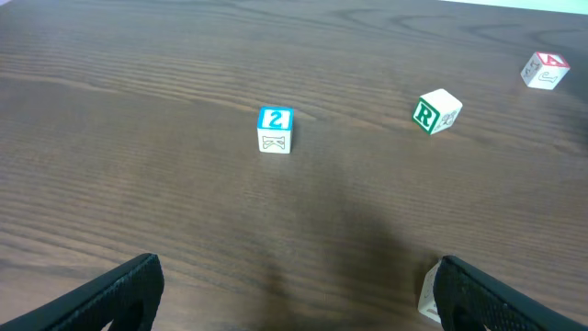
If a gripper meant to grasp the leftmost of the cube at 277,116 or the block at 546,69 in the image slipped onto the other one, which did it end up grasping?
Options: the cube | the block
the block
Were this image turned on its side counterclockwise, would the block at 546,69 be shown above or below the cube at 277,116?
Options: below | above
above
